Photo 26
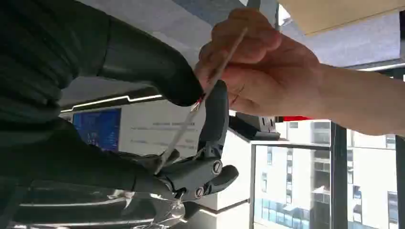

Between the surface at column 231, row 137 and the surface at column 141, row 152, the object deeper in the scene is the surface at column 141, row 152.
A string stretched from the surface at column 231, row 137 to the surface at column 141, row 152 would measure 7.4 ft.
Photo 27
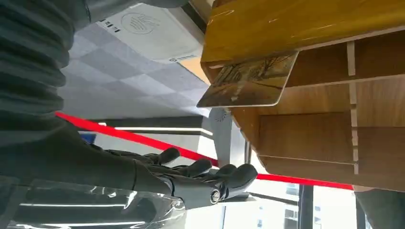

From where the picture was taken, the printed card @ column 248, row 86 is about 0.4 ft away.
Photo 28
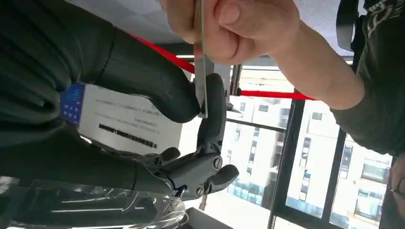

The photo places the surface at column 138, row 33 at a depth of 10.8 ft.
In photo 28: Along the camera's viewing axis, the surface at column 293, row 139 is 10.9 ft out.
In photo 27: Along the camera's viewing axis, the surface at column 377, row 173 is 0.7 ft out.
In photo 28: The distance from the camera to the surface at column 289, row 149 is 10.9 ft.
